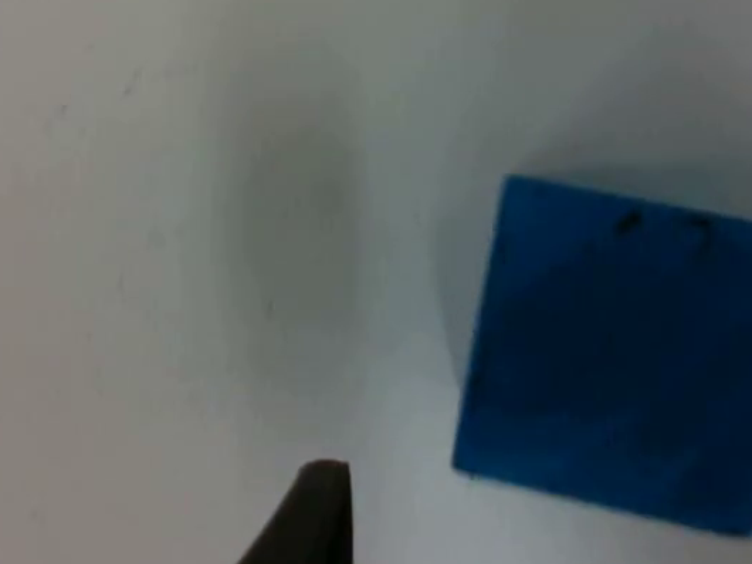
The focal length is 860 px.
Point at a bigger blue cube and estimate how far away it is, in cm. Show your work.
Pixel: (637, 354)
Opposite edges: (604, 504), (664, 206)
Apparent span = sqrt((664 - 604)**2 + (504 - 206)**2) = 304 px
Physical span ~ 4.5 cm
Distance = focal length * physical span / apparent span = 860 * 4.5 / 304 = 12.7 cm
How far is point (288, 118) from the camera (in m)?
0.182
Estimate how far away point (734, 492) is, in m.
0.129
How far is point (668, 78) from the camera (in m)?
0.173
